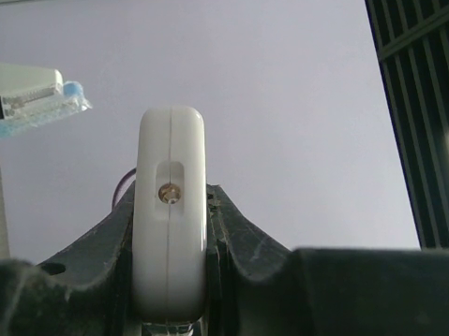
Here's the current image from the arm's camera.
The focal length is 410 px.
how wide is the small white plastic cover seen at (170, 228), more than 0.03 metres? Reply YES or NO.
NO
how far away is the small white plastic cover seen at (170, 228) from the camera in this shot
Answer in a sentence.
The z-distance from the camera to the small white plastic cover seen at (170, 228) is 0.092 metres.
